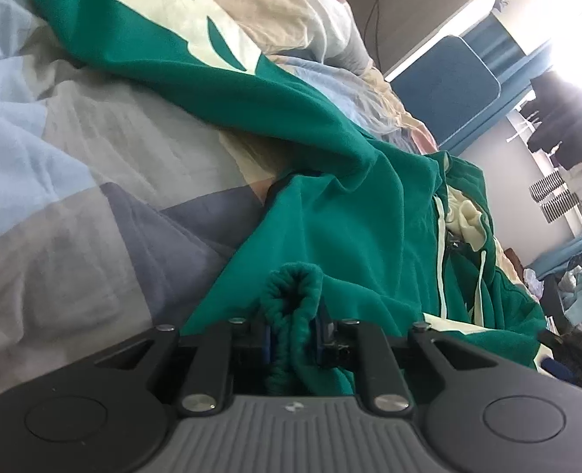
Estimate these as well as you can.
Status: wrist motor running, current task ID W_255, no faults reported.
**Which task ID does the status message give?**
The task ID given is W_255.

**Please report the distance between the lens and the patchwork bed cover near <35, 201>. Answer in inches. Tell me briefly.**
Roughly 4.7in.

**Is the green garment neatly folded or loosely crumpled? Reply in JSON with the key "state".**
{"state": "loosely crumpled"}

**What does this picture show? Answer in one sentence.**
A close view from above a dark gripper shows its jaws at a bunched-up piece of green clothing lying on a patterned cover.

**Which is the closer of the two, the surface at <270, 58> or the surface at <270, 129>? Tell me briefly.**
Pretty sure it's the surface at <270, 129>.

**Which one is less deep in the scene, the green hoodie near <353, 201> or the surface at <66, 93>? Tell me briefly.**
It's the surface at <66, 93>.

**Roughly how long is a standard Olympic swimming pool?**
An Olympic swimming pool is 50 metres long.

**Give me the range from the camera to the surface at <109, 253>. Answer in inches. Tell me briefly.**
Approximately 5.6in.

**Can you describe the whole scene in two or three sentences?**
A green garment with pale drawstrings is spread across a cover with patches of grey, pale blue and cream. The black gripper fills the bottom of the view, with a fold of the green fabric sticking up between its jaws. Blue and white surfaces can be seen in the upper right background.

